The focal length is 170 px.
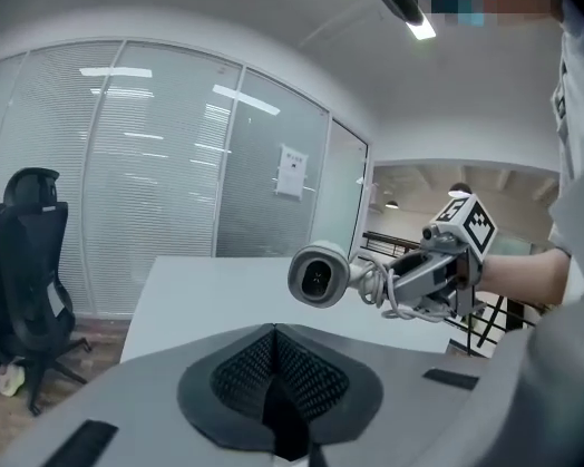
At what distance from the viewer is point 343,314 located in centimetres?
54.9

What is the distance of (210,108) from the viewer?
1104 mm

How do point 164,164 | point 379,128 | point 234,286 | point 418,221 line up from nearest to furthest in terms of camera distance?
point 234,286
point 164,164
point 379,128
point 418,221

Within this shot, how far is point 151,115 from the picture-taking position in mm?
858

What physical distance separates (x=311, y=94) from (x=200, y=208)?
1759 millimetres

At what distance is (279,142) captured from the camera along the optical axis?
4.990 ft

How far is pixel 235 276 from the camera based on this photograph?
2.319 ft

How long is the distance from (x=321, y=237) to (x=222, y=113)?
1698 millimetres

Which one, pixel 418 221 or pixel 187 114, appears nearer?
pixel 187 114

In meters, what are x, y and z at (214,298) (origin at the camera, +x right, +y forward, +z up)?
(-0.256, 0.499, -0.215)

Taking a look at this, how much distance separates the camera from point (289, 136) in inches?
61.96

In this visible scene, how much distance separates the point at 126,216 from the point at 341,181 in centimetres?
232.4

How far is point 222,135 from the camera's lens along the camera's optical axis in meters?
1.213

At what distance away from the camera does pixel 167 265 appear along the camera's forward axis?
63.9cm

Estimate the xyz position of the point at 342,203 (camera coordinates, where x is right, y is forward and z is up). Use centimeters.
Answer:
(69.2, 225.6, 41.1)

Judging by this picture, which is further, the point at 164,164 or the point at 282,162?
the point at 282,162

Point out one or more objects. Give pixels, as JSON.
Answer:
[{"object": "black office chair", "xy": [33, 263]}]

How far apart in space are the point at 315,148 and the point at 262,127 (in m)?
0.668
